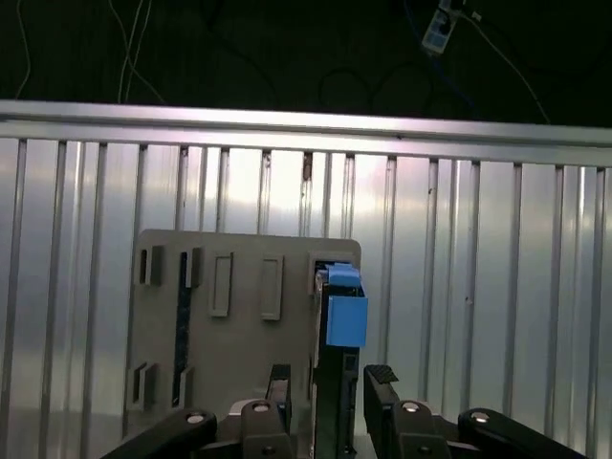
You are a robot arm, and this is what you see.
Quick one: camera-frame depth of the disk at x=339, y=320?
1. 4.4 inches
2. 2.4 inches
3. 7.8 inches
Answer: 3
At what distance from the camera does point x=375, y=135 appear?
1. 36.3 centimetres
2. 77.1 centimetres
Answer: 1
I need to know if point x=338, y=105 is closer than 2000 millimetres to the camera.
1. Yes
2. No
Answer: 1
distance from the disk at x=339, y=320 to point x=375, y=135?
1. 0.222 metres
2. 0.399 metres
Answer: 1
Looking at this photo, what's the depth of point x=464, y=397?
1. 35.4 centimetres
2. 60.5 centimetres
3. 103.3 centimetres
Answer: 1
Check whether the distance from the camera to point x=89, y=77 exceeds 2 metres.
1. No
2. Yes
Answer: 1
